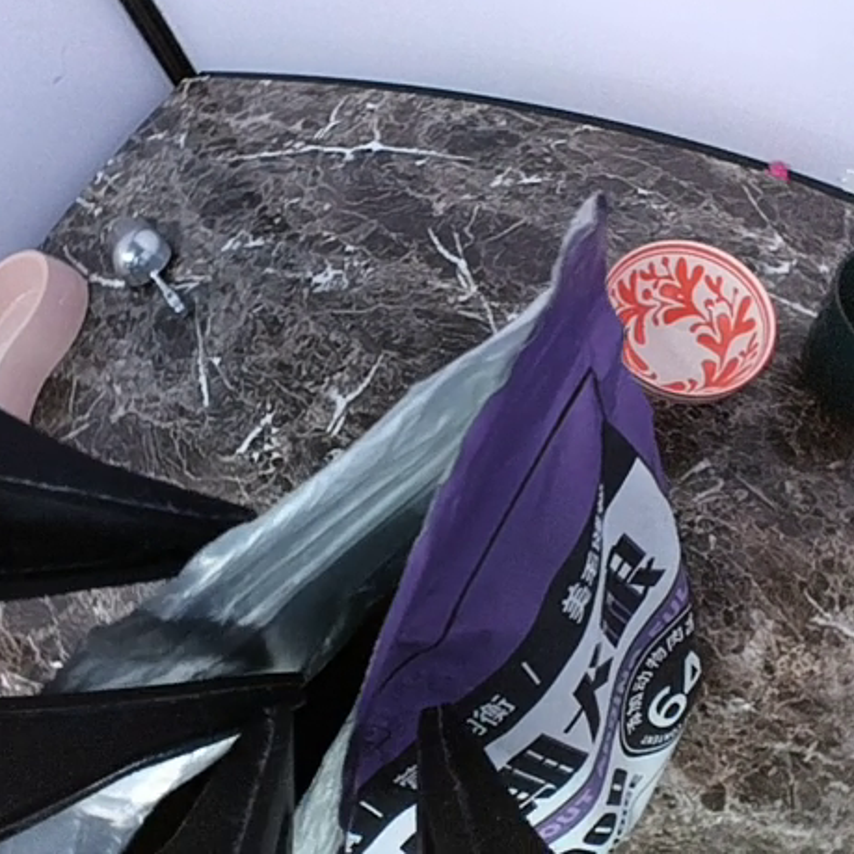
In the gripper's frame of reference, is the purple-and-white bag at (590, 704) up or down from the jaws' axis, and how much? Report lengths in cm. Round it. Shift 5 centimeters down.
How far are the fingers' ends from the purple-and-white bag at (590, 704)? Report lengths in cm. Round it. Approximately 9 centimeters.
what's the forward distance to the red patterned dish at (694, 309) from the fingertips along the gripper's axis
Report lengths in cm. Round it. Around 32 centimeters forward.
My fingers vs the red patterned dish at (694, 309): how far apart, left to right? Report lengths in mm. Best guess: 229 millimeters to the right.
